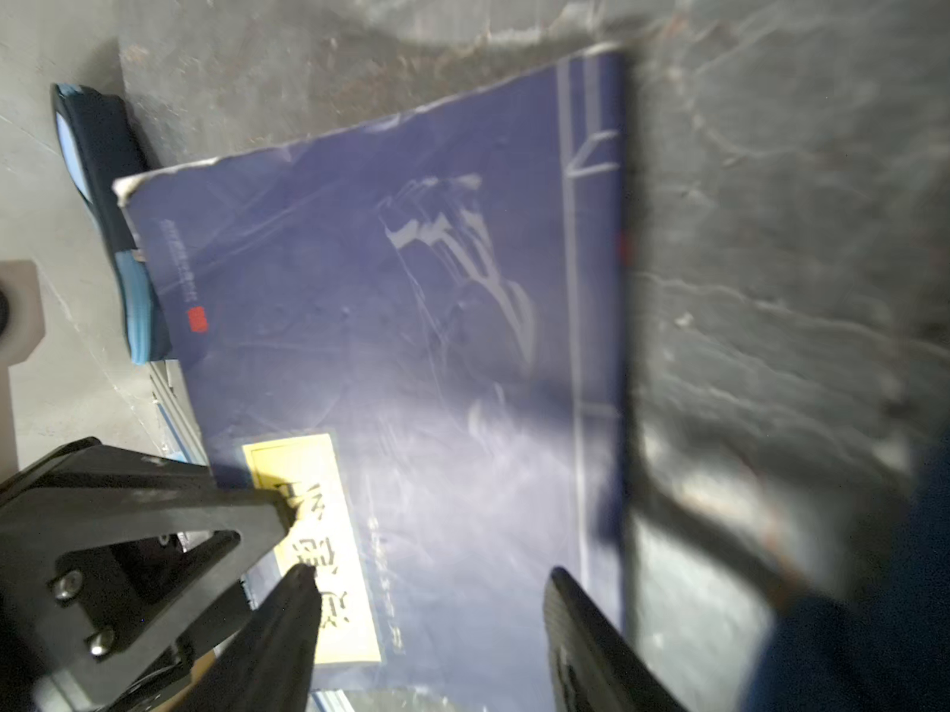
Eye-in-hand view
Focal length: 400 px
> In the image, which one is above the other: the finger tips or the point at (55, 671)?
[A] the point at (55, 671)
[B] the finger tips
[B]
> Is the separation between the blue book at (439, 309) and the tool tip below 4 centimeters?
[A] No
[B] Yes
[A]
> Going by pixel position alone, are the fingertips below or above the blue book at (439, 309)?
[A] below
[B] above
[A]
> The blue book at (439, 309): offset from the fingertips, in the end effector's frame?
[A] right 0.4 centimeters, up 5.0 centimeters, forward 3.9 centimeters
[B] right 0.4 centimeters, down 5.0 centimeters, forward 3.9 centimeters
[A]
